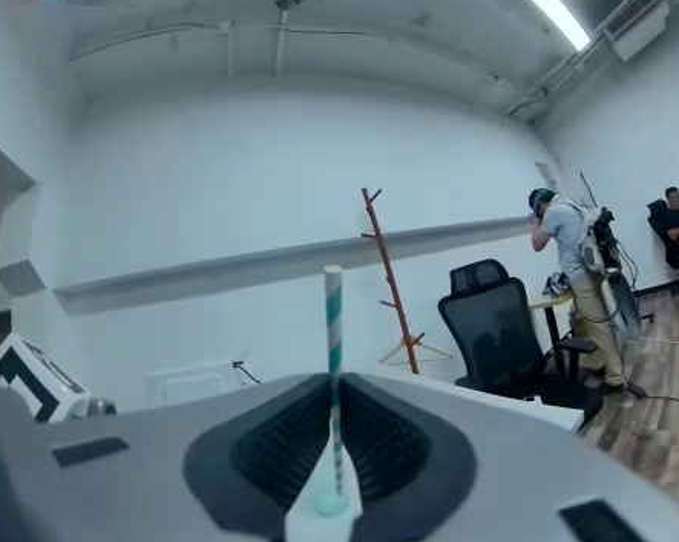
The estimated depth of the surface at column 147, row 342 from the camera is 1.01 m.
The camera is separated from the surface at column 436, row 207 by 1.57 m.
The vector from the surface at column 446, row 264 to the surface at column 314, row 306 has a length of 1.04 m.
